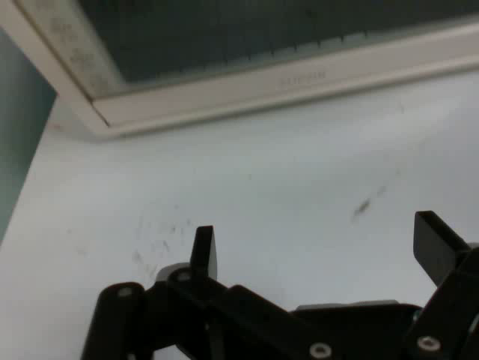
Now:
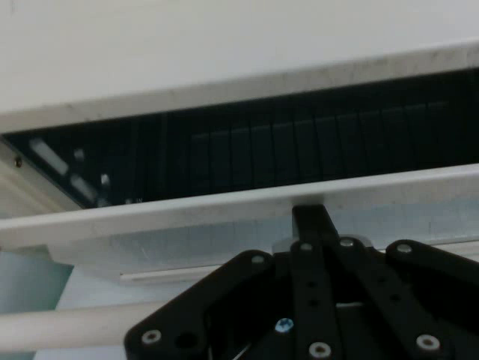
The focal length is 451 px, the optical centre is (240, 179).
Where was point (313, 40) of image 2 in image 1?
out of view
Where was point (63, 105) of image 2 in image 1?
out of view
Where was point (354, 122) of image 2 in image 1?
out of view
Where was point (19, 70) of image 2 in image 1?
out of view
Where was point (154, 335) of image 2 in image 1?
on the gripper
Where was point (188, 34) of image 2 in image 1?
out of view
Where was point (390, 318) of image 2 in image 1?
on the gripper
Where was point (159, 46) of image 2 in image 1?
out of view
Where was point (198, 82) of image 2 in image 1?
out of view
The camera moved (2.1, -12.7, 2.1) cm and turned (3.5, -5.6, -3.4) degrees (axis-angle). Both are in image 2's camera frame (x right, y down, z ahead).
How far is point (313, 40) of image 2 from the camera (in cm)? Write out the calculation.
Match in image 1: out of view, so can't triangulate
Depth by eye ≈ 19.4 cm
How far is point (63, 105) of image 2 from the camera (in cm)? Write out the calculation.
Match in image 1: out of view, so can't triangulate
Depth by eye ≈ 20.7 cm
